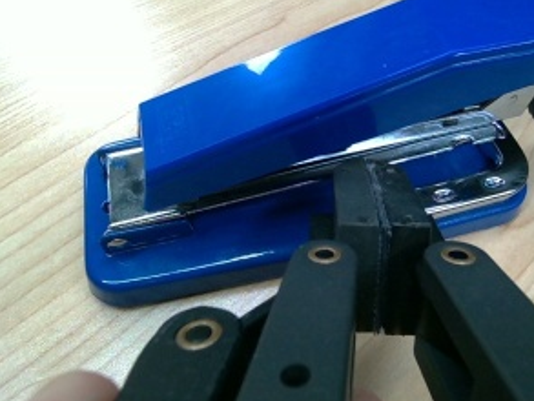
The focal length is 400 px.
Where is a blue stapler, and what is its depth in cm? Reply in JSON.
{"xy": [394, 90], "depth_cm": 8.5}
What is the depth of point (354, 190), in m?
0.081
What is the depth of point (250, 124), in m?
0.085
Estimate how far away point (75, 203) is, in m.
0.118
